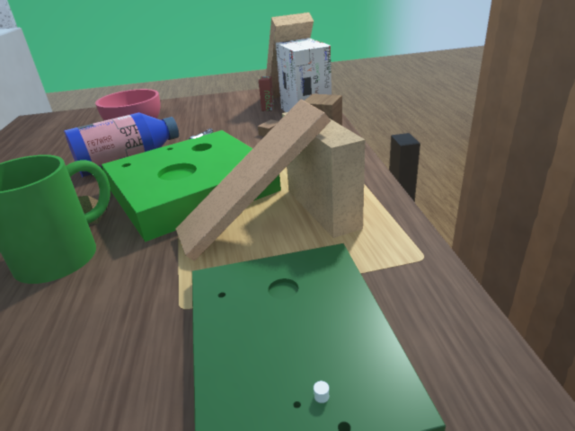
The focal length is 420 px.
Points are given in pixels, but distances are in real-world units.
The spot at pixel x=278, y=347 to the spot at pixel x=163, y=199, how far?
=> 20.5 cm
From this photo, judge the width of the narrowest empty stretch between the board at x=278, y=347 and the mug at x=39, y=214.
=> 11.2 cm
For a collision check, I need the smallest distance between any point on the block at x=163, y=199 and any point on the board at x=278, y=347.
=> 8.7 cm
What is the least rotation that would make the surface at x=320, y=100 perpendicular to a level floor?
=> 89 deg
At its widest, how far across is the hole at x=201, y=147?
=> 2.5 cm
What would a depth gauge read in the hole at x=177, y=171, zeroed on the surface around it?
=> 0.7 cm
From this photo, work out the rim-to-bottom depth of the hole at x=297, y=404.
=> 0.4 cm
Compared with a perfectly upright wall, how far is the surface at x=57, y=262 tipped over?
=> 0 deg
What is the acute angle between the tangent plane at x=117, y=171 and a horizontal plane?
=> 1 deg
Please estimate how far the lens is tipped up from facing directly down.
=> 58 deg
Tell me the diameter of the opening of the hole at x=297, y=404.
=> 0.4 cm
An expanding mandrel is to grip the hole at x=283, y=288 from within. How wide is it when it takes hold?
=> 2.3 cm
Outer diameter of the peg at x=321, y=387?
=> 0.8 cm
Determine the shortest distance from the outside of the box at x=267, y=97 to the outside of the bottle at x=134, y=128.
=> 17.4 cm
